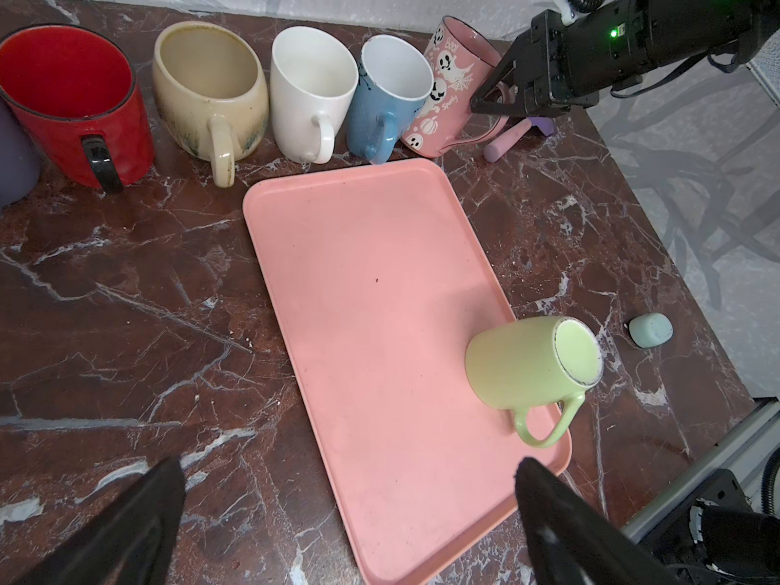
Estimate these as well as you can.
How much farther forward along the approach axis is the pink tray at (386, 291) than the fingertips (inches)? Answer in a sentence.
In the pointing direction, the distance still to close between the jaws and the pink tray at (386, 291) is 10.4in.
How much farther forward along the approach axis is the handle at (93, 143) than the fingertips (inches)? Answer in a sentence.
In the pointing direction, the distance still to close between the jaws and the handle at (93, 143) is 7.9in.
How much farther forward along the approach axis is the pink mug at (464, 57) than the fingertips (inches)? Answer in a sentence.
In the pointing direction, the distance still to close between the jaws and the pink mug at (464, 57) is 13.3in.
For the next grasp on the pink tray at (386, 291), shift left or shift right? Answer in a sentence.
Relative to the gripper, the pink tray at (386, 291) is on the right.
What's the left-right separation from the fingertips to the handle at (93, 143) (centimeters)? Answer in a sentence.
With respect to the gripper tips, the lateral displacement of the handle at (93, 143) is 18.7cm left.
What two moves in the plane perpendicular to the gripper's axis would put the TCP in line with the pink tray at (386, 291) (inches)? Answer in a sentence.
Aligning the claw with the pink tray at (386, 291) in gripper coordinates takes 1.6in right and 3.0in down.
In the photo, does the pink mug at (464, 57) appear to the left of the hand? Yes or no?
No
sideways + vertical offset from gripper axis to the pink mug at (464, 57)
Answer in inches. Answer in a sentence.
The alignment correction needed for the pink mug at (464, 57) in the gripper frame is 4.7in right and 5.4in up.
